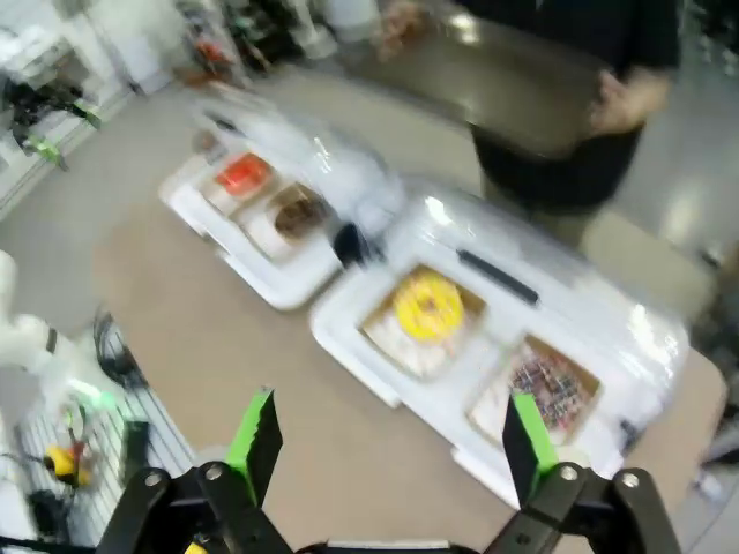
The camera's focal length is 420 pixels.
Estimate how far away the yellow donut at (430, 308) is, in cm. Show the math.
True size ≈ 9.2 cm
Opposite edges: (397, 318), (459, 297)
Apparent size = √((459 - 397)² + (318 - 297)²) = 65 px
Distance from the camera = focal length × true size / apparent size = 420 × 9.2 / 65 = 59.4 cm
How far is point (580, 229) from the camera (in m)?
0.917
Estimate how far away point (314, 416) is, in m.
0.559
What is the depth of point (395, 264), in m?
0.638
